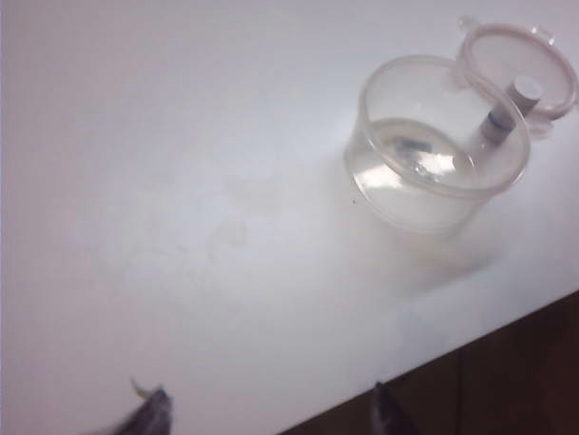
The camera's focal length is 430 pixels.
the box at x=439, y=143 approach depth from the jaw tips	38.6 cm
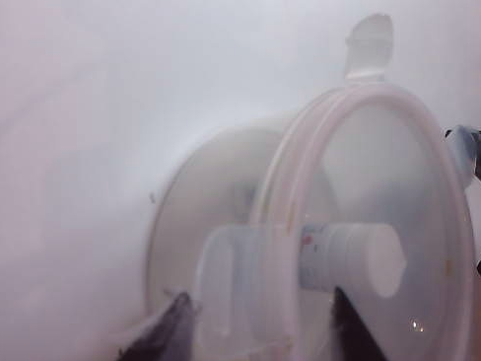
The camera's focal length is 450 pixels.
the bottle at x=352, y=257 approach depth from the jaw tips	8.2 cm
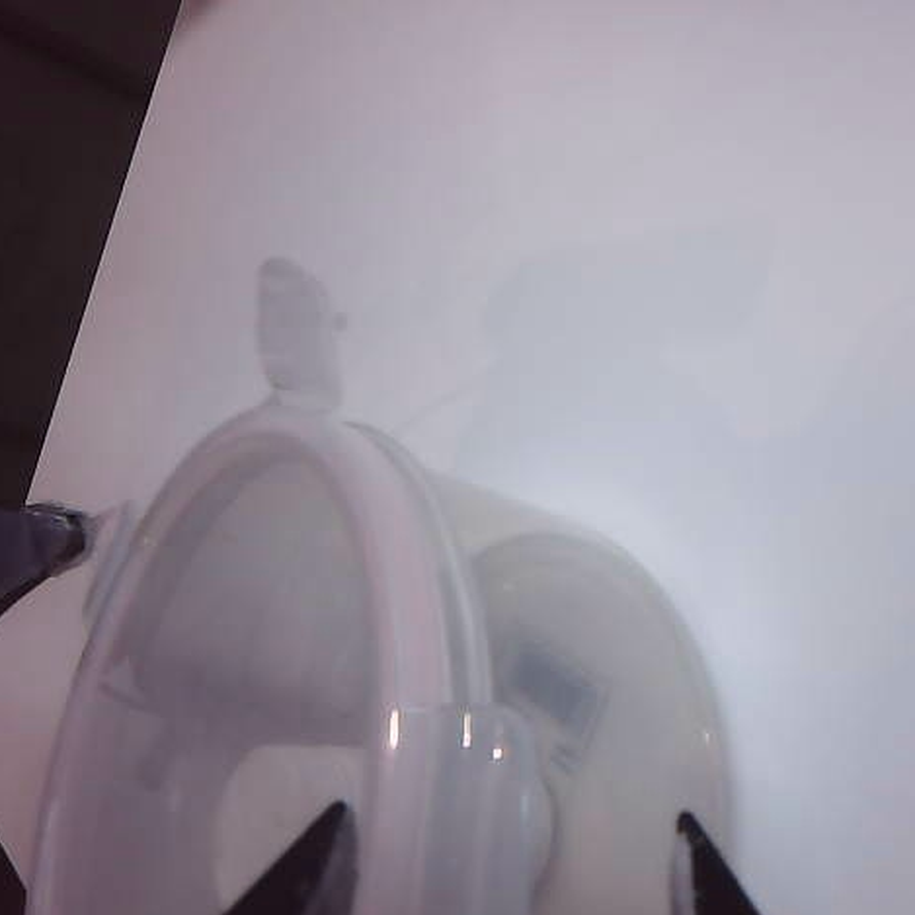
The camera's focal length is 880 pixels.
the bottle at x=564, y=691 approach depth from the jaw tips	8.8 cm
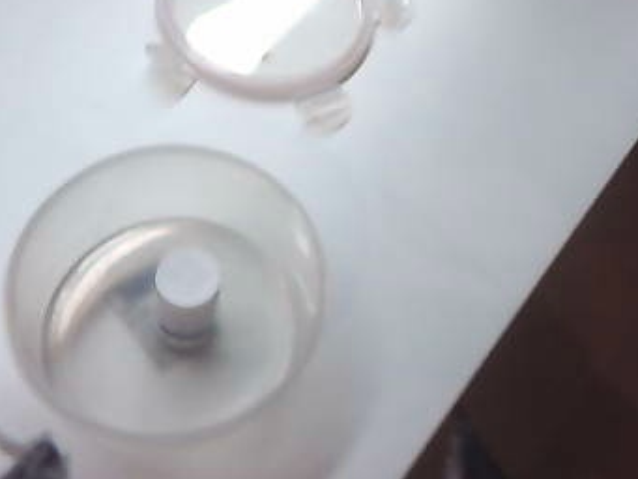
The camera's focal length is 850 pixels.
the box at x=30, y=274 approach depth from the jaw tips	31.3 cm
